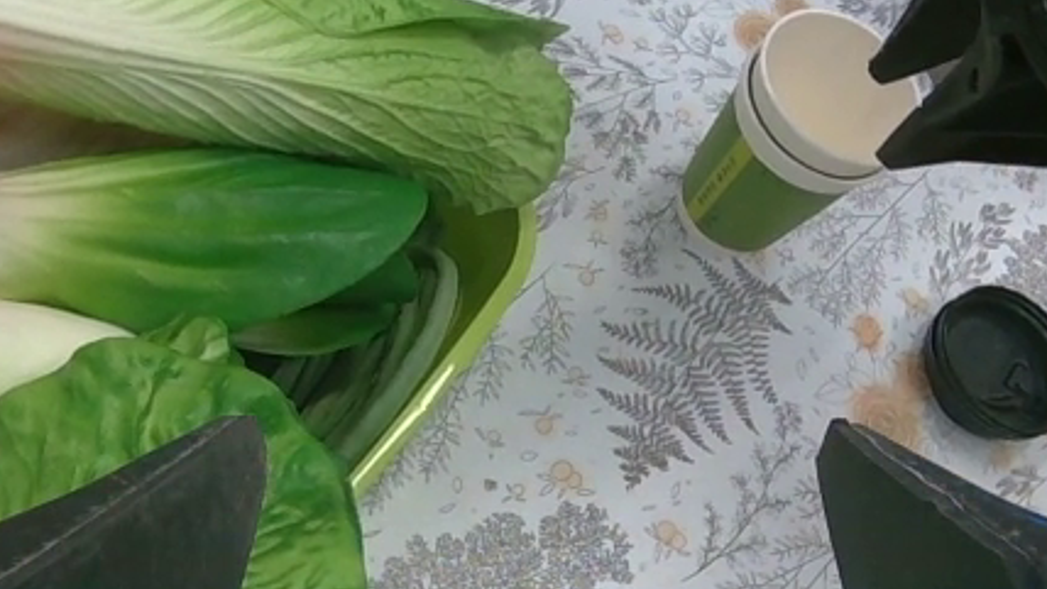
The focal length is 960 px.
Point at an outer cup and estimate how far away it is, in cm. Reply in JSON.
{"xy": [806, 120], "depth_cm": 46.0}
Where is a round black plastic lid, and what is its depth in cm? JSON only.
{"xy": [1001, 365], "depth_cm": 55.5}
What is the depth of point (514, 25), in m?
0.384
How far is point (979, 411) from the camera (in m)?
0.529
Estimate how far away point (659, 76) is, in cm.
59.0
